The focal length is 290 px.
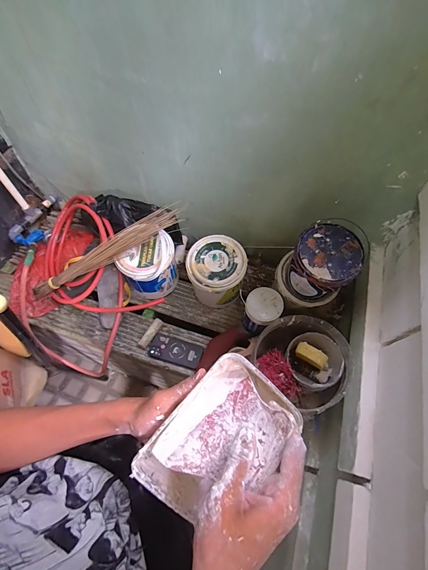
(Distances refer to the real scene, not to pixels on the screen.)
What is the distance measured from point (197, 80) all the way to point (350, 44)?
292 millimetres

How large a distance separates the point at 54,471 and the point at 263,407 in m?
0.282

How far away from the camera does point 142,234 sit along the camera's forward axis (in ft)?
2.697

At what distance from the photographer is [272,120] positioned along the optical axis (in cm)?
63.2

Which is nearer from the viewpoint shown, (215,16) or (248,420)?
(248,420)

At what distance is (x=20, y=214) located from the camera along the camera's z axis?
1081 millimetres

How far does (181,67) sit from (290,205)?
0.417 m

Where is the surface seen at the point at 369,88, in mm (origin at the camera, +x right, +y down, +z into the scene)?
(278, -353, 521)

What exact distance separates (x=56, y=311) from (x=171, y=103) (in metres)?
0.756

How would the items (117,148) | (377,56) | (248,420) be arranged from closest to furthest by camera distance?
(248,420)
(377,56)
(117,148)

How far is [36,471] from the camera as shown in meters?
0.367

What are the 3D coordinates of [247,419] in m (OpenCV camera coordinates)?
(0.033, 0.133, 0.288)

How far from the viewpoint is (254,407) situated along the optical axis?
29.1cm

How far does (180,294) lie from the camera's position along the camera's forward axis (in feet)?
3.483

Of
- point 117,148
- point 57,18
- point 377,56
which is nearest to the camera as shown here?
point 377,56

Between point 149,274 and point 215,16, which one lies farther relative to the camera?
point 149,274

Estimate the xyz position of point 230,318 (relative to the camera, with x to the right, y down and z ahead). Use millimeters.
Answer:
(56, 118, 1017)

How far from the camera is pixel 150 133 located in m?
0.772

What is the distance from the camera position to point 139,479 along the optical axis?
0.305 m

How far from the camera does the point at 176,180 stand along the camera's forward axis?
0.884 meters

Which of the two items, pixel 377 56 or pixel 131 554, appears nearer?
pixel 131 554

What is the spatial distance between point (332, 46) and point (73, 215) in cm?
99.6

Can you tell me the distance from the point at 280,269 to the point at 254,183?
0.857 ft
